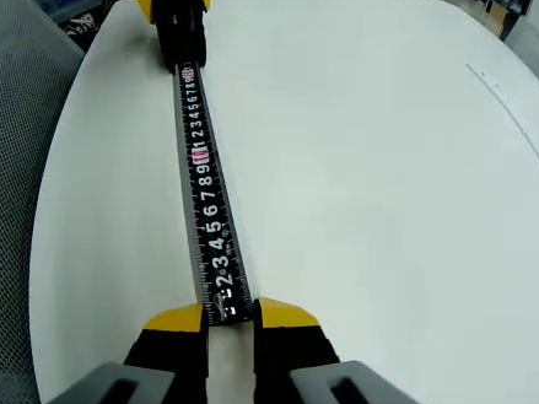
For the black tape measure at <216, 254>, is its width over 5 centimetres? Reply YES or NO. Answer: NO
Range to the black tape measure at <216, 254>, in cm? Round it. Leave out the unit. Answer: 13
